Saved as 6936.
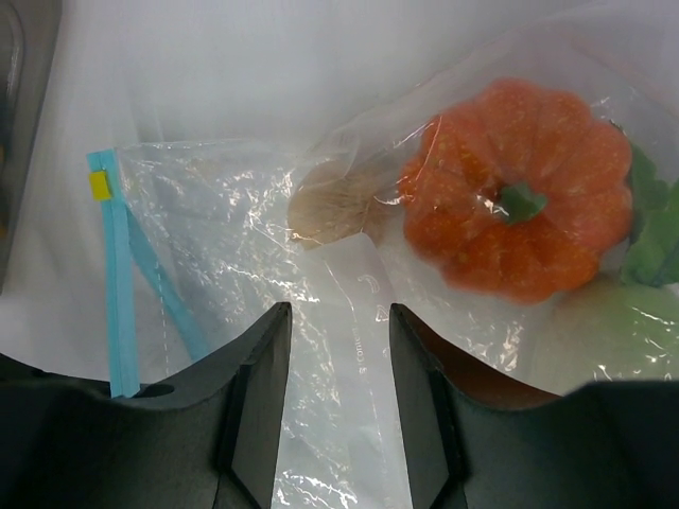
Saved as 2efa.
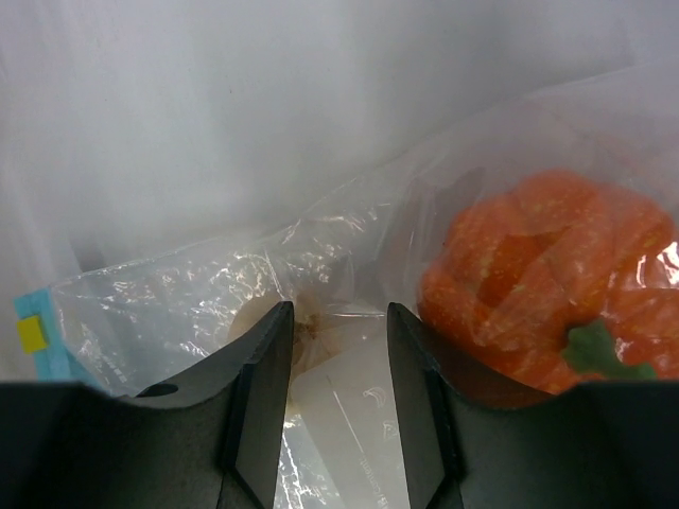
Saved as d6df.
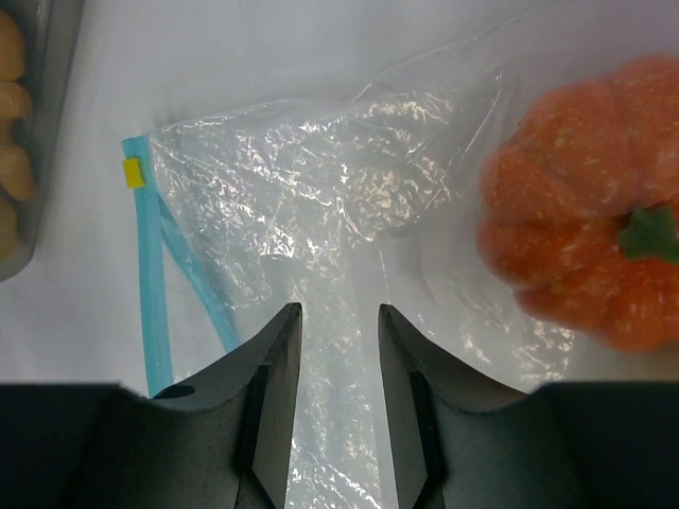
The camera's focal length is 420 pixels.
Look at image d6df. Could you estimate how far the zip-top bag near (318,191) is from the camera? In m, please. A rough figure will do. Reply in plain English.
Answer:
Approximately 0.19 m.
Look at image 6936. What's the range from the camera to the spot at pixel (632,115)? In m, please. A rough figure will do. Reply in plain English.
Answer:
It's about 0.16 m away.
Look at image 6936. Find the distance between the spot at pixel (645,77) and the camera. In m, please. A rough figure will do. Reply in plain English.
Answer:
Approximately 0.16 m.
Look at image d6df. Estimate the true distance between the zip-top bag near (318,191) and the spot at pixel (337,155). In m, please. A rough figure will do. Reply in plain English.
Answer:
Best guess: 0.02 m.
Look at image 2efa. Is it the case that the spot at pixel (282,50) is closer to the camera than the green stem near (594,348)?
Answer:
No
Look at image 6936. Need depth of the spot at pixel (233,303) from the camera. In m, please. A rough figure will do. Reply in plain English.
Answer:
It's 0.25 m away.
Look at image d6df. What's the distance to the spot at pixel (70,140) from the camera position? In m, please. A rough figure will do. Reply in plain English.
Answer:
The camera is 0.26 m from the spot at pixel (70,140).
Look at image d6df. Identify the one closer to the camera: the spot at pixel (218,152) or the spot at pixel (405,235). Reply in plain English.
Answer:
It looks like the spot at pixel (405,235) is nearer.
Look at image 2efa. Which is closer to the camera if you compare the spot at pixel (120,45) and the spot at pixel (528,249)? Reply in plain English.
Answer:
Should be the spot at pixel (528,249).
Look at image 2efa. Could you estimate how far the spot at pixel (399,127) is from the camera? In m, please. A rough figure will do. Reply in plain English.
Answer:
Close to 0.15 m.
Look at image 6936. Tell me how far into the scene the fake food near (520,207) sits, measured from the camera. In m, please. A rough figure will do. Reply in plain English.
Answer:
It's 0.13 m away.
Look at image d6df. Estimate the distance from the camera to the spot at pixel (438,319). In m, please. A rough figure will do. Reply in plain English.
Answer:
Maybe 0.19 m.
